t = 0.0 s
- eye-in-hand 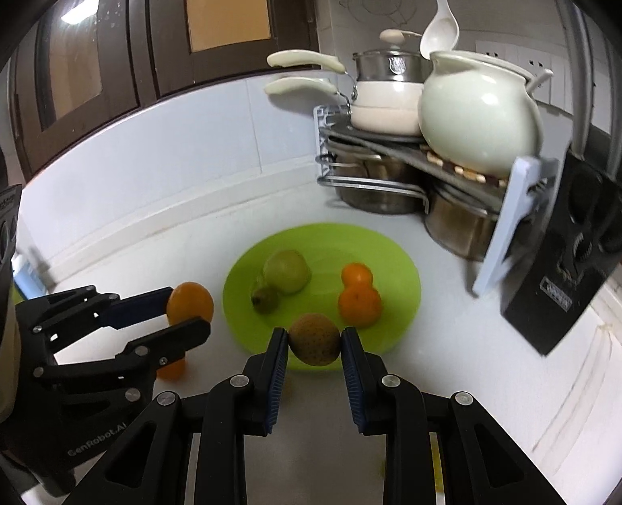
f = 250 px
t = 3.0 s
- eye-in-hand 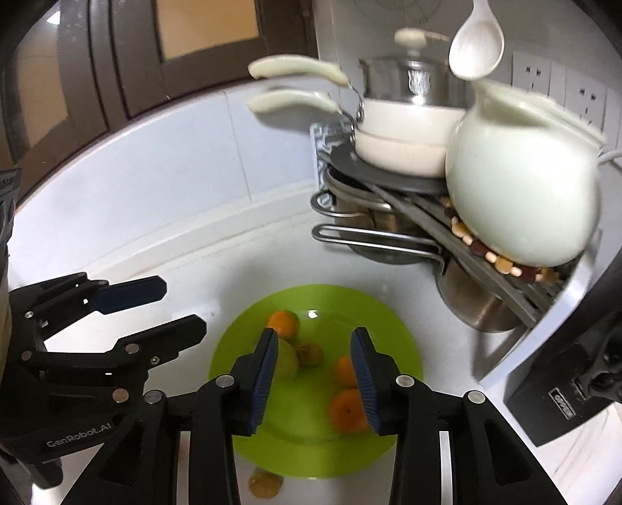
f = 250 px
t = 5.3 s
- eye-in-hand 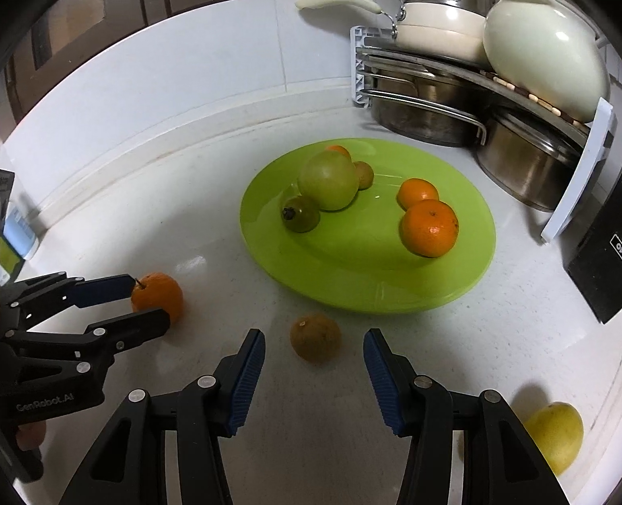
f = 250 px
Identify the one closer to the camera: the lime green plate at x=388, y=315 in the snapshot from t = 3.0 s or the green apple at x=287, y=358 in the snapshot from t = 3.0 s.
It looks like the green apple is nearer.
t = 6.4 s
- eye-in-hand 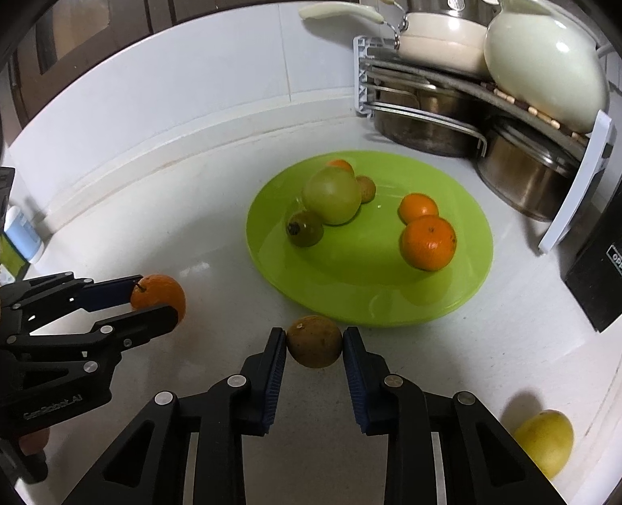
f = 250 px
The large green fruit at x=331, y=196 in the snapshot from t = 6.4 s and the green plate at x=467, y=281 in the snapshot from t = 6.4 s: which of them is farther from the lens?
Looks like the large green fruit.
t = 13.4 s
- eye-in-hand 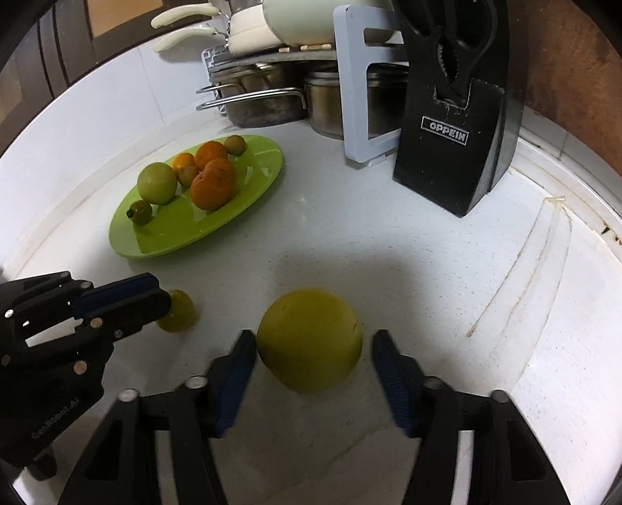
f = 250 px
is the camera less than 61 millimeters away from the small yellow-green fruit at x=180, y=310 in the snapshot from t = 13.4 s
no
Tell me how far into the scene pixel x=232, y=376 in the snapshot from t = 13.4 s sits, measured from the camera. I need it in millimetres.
81 millimeters or so.
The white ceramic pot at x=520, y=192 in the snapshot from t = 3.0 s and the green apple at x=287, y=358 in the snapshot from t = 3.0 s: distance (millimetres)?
I get 228 millimeters.
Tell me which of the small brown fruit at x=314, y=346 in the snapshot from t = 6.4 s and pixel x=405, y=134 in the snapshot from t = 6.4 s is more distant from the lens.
Pixel x=405, y=134 in the snapshot from t = 6.4 s, it's more distant.
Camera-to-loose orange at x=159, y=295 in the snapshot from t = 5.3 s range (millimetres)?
Around 139 millimeters.
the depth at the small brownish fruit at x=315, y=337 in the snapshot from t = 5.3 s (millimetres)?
Approximately 122 millimeters.
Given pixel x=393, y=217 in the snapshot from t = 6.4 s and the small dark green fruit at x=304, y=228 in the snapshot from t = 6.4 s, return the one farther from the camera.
Farther: pixel x=393, y=217 in the snapshot from t = 6.4 s
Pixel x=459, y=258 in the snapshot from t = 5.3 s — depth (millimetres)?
155 millimeters.
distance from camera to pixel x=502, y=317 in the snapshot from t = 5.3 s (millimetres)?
Approximately 136 millimeters.
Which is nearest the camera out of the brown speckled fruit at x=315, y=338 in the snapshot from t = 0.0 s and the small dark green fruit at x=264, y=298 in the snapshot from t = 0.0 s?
The closer one is the brown speckled fruit.
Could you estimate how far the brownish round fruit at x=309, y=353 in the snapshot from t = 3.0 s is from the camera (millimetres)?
Estimated at 229 millimeters.
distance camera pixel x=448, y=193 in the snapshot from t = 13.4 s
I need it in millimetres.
Somewhere near 184 millimeters.
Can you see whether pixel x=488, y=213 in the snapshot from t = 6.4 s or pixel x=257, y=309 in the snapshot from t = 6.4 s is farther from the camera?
Pixel x=488, y=213 in the snapshot from t = 6.4 s sits farther back.
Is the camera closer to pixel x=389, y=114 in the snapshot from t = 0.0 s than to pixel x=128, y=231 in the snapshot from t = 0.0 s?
yes
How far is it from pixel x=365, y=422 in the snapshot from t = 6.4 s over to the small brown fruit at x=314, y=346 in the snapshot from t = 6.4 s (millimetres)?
Straight line: 48 millimeters.
